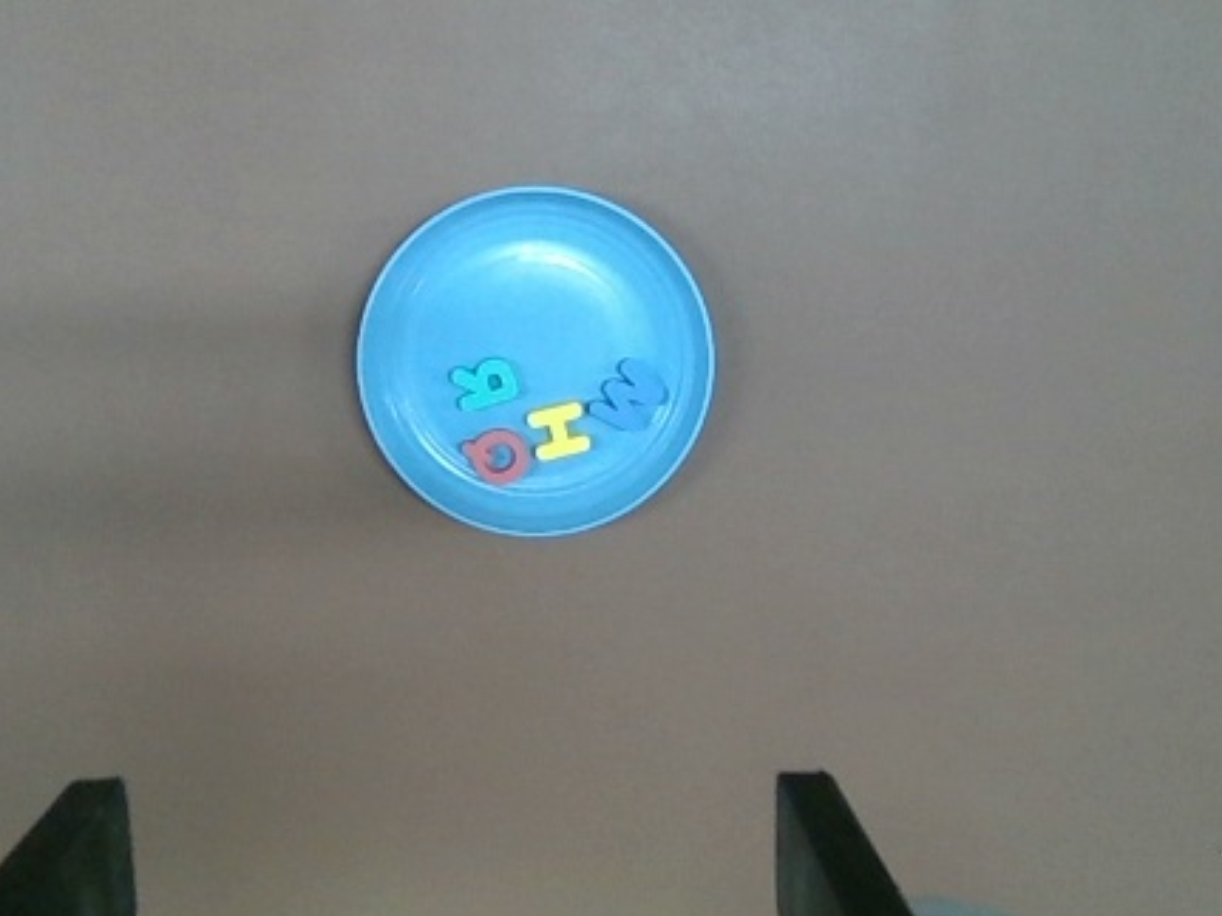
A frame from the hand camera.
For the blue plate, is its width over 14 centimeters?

Yes

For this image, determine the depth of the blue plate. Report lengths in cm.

Approximately 61.3 centimeters

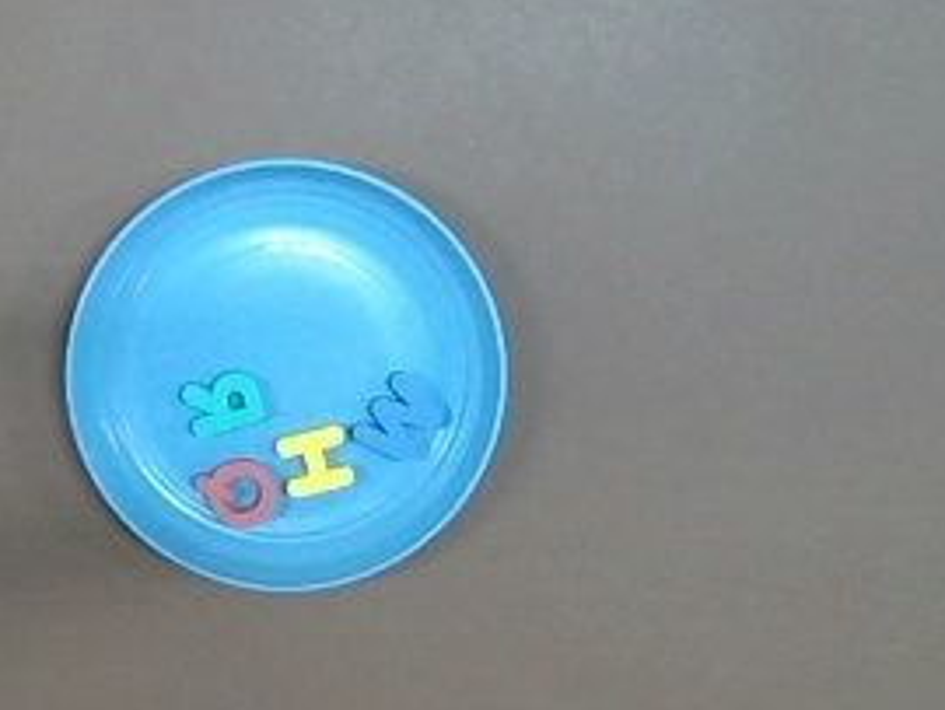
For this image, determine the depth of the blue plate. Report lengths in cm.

Approximately 62.6 centimeters

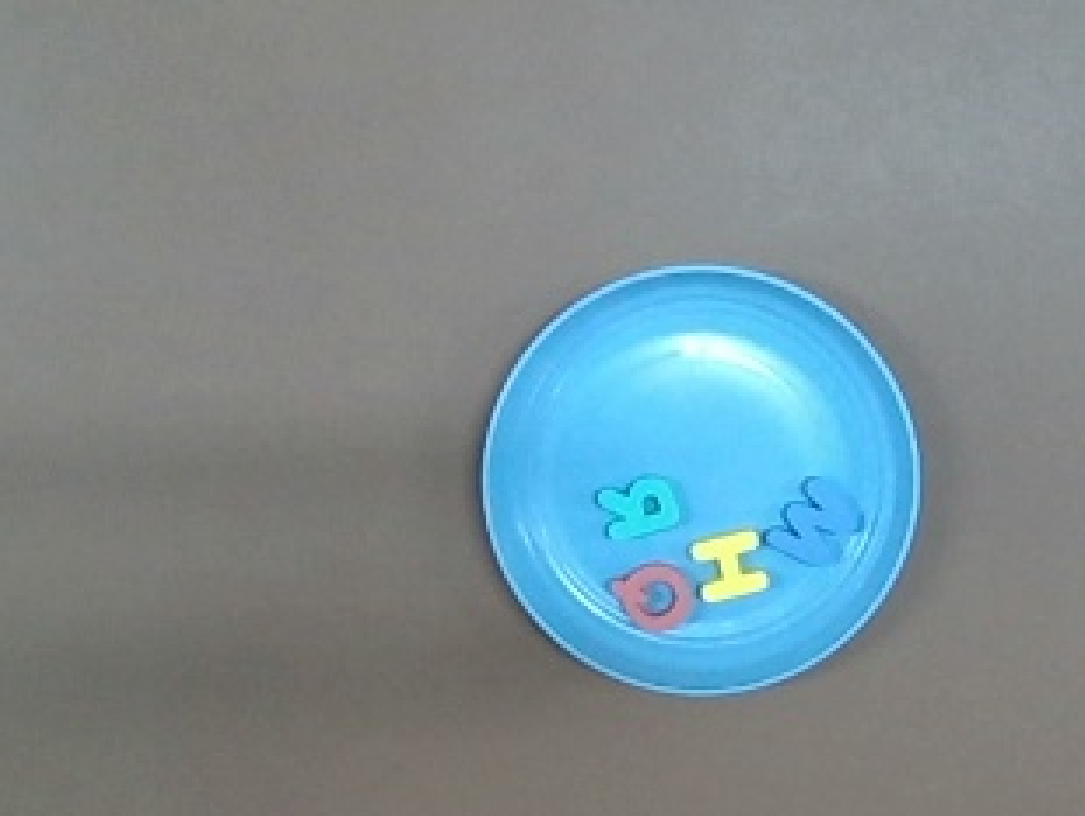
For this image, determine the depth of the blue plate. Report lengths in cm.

Approximately 62.2 centimeters

